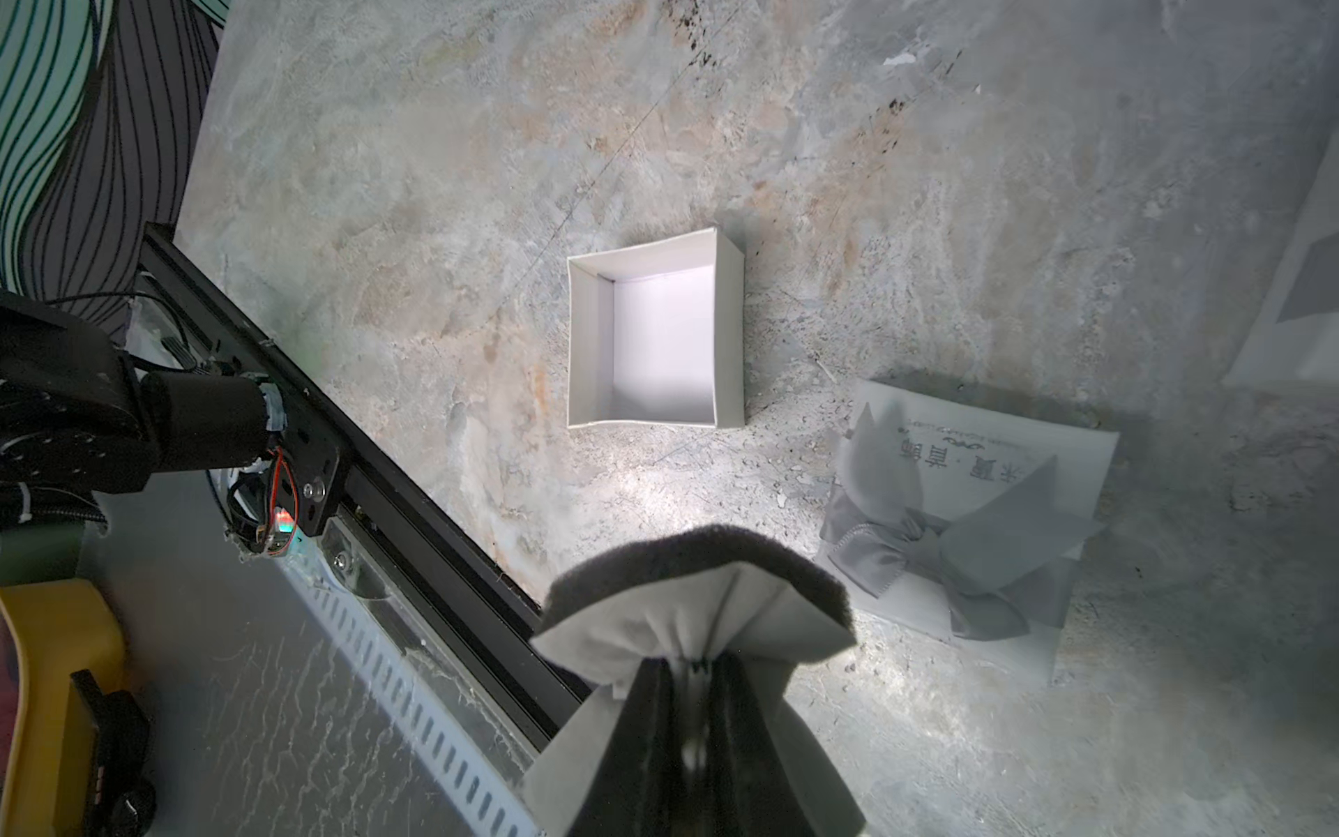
the box seen at column 591, row 340 span across (mm)	84
distant one of the bow-tied lid seen at column 963, row 507, the box seen at column 591, row 340	box
